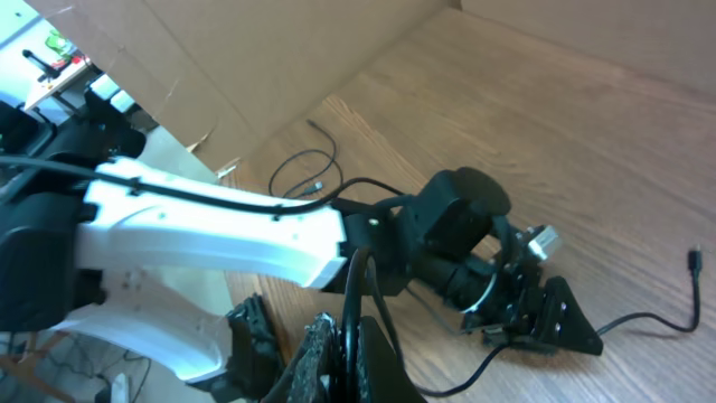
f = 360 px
Which would the camera see as farther away: point (294, 343) or point (250, 146)? Tell me briefly.
=> Point (250, 146) lies farther out.
I want the one farther from the camera, point (556, 309) or point (274, 39). Tell me briefly.
=> That would be point (274, 39).
Camera-to-point (651, 161) range? Round it. Tell me briefly.
=> Roughly 50cm from the viewpoint.
What is the depth value of point (113, 264)? Round it. Tell me briefly.
=> 24cm.
Distance from camera to point (179, 242): does it exceed 43cm? (Y/N)
=> N
Measure the straight-line distance from point (294, 343) to point (556, 309). Round it. Tell me briefly.
=> 40cm
